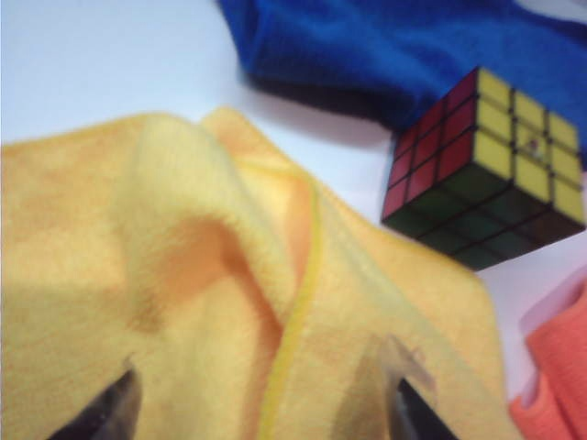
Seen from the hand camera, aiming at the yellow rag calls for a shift up.
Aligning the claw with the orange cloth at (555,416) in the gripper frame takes 4.6 inches to the right and 3.1 inches down.
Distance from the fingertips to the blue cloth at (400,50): 8.2 inches.
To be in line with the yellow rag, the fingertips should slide 1.1 inches to the left.
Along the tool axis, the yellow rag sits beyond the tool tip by 1.3 inches.
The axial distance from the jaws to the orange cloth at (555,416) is 2.0 inches.
